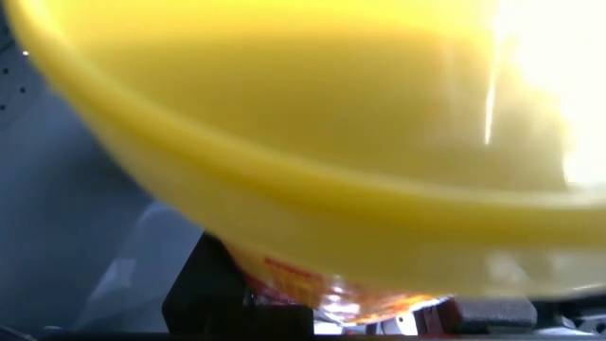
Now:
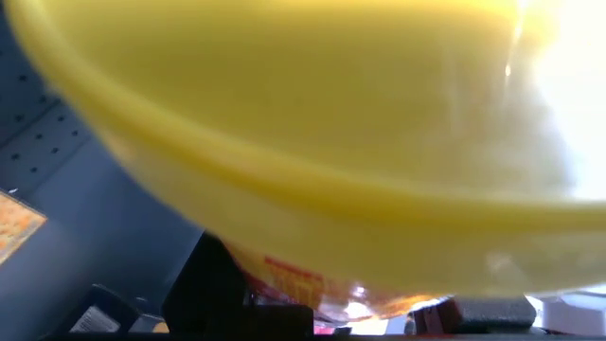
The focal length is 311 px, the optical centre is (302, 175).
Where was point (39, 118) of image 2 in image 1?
out of view
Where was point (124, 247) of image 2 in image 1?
[33, 270]
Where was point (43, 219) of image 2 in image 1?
out of view
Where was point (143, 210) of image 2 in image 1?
[54, 225]
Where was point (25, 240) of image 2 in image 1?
out of view
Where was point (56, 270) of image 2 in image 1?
out of view
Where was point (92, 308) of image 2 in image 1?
out of view
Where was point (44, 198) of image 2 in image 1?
out of view
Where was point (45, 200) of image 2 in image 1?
out of view
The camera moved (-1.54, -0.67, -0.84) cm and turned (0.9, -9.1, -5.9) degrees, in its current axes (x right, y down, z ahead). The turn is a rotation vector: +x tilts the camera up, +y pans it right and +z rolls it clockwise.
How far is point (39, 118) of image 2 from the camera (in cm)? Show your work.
Match in image 1: out of view, so can't triangulate
Depth by eye ≈ 27.2 cm
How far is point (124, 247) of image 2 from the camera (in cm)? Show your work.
Match in image 1: (33, 270)
Lens distortion: small
Corrected for the turn = (33, 270) rotated by (-0.9, 9.1, 5.9) degrees = (101, 242)
Shift in x = 101 - 124 = -23 px
Pixels from centre = 101 - 302 = -201 px
Depth = (focal length · move right - pixels from centre · move ahead) / shift = (311 · (-1.54) - (-201) · (-0.84)) / (-23) = (-478.94 - 168.84) / (-23) = -647.78 / (-23) = 28.2 cm
